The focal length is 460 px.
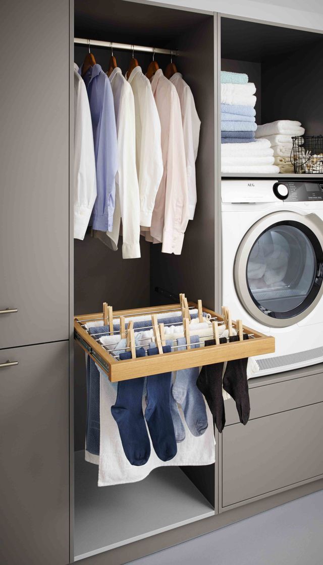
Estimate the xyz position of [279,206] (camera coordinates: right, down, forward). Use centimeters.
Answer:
(53, -34, 205)

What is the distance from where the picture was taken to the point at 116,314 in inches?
74.7

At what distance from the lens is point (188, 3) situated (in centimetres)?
185

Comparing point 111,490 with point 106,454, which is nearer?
point 106,454

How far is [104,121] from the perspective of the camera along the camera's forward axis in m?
1.78

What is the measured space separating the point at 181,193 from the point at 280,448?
1.27 m

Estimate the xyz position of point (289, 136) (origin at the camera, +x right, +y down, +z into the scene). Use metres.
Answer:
(0.64, -0.73, 2.29)

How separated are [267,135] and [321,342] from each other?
3.55 feet

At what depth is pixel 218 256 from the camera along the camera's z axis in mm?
1959

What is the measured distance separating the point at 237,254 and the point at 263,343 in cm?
54

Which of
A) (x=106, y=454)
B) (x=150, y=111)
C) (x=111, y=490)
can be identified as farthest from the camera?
(x=111, y=490)

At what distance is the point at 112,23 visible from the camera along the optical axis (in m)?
1.95

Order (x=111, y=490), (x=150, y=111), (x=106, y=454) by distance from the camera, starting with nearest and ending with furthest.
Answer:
1. (x=106, y=454)
2. (x=150, y=111)
3. (x=111, y=490)

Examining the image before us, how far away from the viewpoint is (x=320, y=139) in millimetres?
2305

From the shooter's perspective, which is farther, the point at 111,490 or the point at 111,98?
the point at 111,490

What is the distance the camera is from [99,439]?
5.37 feet

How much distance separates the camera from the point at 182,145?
193 centimetres

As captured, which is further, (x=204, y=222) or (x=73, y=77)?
(x=204, y=222)

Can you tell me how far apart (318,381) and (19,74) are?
184 cm

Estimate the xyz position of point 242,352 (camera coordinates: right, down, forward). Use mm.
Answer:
(268, 232, 1517)

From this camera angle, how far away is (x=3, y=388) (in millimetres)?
1606

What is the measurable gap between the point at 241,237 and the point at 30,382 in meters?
1.05

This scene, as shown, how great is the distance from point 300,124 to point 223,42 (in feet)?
1.84
